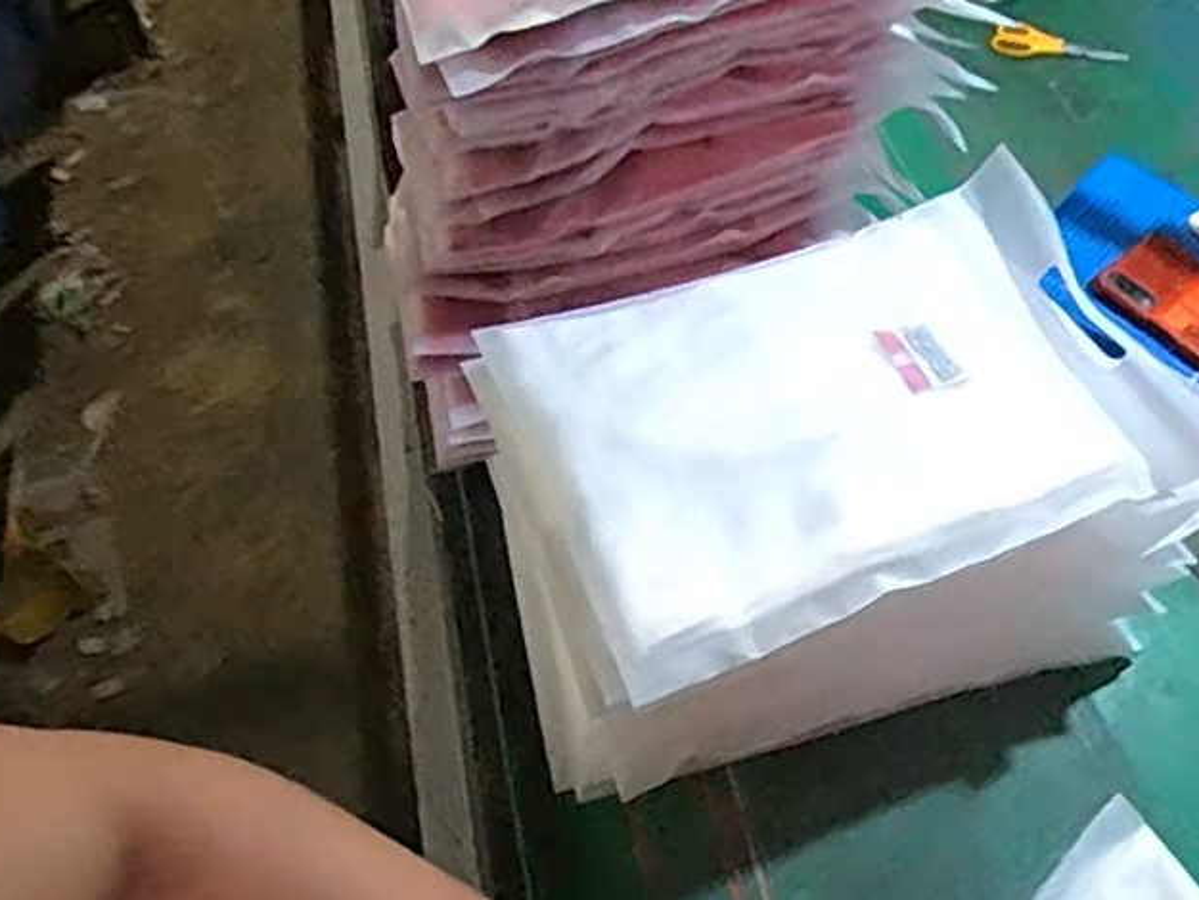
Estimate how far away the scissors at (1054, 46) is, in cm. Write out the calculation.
Opposite edges: (992, 50), (1127, 55)
Actual size across the line of sight ≈ 13.3 cm
Size in pixels = √((1127 - 992)² + (55 - 50)²) = 135 px
Focal length ≈ 1070 px
Distance = focal length × actual size / size in pixels = 1070 × 13.3 / 135 = 105.4 cm
